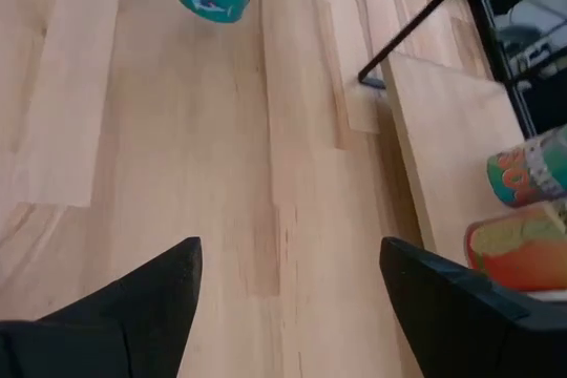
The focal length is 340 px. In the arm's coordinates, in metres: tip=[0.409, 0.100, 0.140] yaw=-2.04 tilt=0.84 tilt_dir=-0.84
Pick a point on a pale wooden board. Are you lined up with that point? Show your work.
Pale wooden board: at (58, 152)
Going straight down, the gripper lands at: (195, 297)
Error right in the picture: about -0.106 m
Error up in the picture: about 0.091 m
Picture right, in the arm's axes = (cos(yaw), sin(yaw)) = (cos(-2.04), sin(-2.04)) = (-0.452, -0.892)
Picture up, in the arm's axes = (-sin(yaw), cos(yaw)) = (0.892, -0.452)
Move = error right * picture right + error up * picture up = -0.106 * (-0.452, -0.892) + 0.091 * (0.892, -0.452) = (0.129, 0.053) m
New position = tip + move = (0.409, 0.100) + (0.129, 0.053) = (0.538, 0.153) m
Distance to move = sqrt(0.129^2 + 0.053^2) = 0.139 m
Lined up (within 0.02 m)? 0.139 >= 0.02, so no
